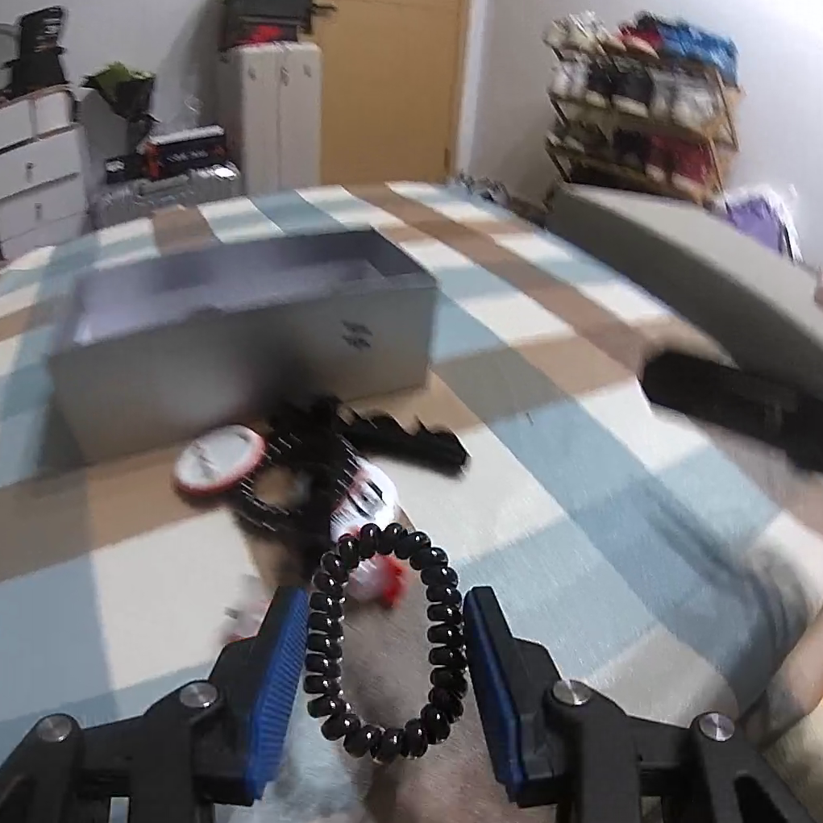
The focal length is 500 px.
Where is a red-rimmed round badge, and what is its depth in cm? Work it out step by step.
Position in the image: (218, 461)
Opposite edges: (173, 484), (264, 439)
Apparent size = √((264 - 173)² + (484 - 439)²) = 102 px
Real size ≈ 4.4 cm
Depth = focal length · real size / apparent size = 500 · 4.4 / 102 = 21.6 cm
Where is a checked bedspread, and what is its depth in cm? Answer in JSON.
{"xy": [545, 380], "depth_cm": 27.7}
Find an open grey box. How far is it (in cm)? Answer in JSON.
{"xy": [239, 348], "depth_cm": 20.2}
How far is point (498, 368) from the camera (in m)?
0.28
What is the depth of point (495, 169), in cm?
205.4
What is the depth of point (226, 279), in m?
0.27
